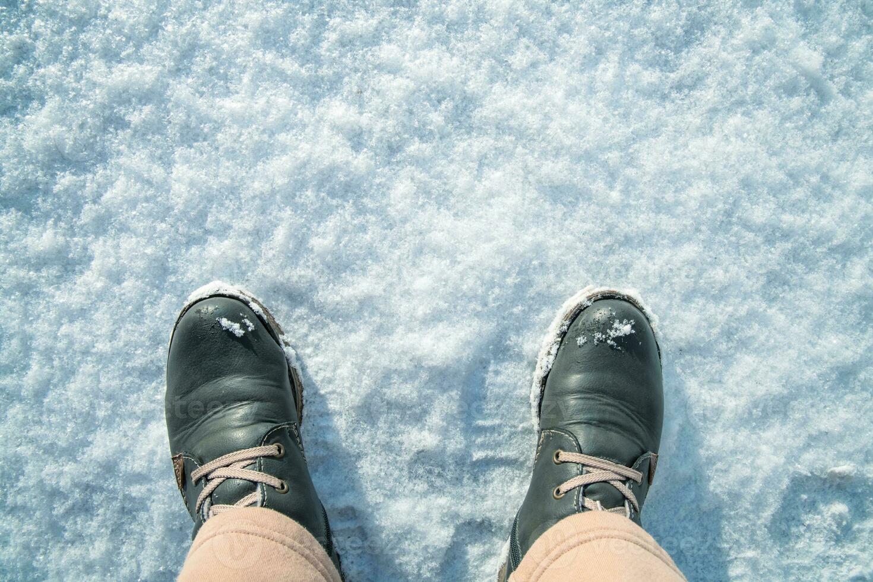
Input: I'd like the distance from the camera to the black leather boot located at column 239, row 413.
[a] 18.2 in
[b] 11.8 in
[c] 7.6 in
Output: [a] 18.2 in
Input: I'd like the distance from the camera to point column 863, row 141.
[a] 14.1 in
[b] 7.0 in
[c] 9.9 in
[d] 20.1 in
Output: [d] 20.1 in
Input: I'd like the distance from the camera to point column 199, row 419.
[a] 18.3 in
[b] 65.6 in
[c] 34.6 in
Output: [a] 18.3 in
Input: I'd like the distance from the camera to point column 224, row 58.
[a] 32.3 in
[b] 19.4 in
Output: [b] 19.4 in
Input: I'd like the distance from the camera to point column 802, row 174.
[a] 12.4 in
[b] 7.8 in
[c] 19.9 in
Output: [c] 19.9 in
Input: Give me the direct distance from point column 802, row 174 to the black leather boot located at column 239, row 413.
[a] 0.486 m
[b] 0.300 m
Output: [a] 0.486 m
